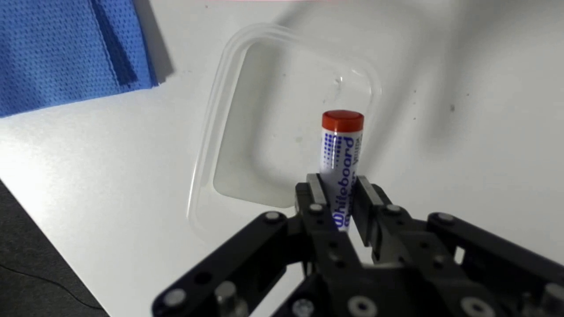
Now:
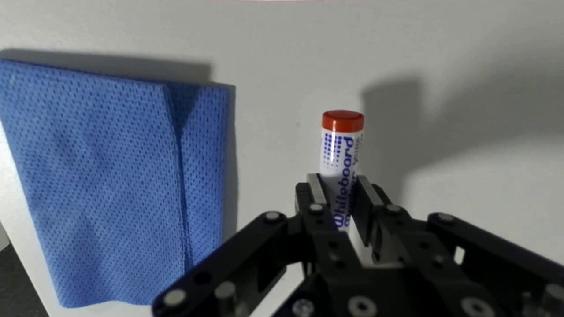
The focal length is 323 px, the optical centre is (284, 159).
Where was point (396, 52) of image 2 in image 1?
out of view
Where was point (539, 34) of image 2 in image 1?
out of view
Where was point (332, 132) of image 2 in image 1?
moved
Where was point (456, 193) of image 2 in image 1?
out of view
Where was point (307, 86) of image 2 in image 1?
out of view
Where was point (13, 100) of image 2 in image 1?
out of view
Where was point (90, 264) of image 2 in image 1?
[2, 47]
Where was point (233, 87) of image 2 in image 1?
out of view
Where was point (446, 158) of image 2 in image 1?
out of view
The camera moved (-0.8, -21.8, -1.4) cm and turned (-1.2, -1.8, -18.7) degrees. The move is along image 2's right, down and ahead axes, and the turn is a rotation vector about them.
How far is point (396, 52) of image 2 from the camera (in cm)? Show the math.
Match in image 1: out of view, so can't triangulate
Depth ≈ 16.4 cm
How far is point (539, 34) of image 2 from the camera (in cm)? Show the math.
Match in image 1: out of view, so can't triangulate
Depth ≈ 15.5 cm
